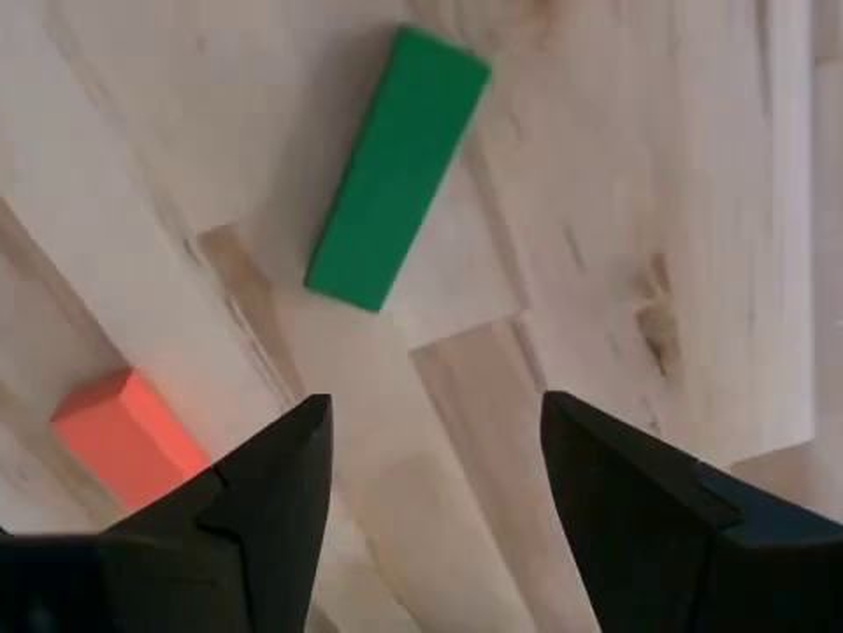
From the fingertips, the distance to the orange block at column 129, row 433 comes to 131 mm.
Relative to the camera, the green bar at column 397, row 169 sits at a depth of 153 mm.
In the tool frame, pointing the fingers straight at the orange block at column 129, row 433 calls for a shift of 100 mm to the left and 48 mm down.
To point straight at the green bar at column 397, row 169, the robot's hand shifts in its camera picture up.
